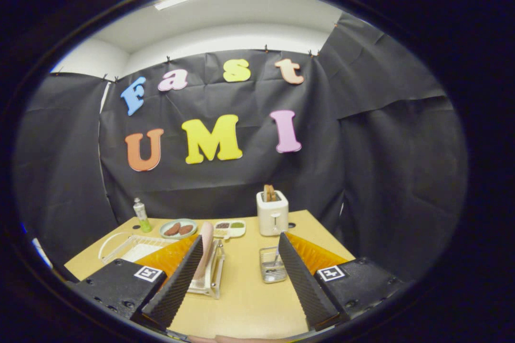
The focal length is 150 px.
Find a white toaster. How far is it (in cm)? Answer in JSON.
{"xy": [273, 210], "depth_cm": 58.9}
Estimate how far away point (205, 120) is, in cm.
86.4
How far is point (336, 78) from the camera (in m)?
0.69
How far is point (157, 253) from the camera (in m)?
0.09
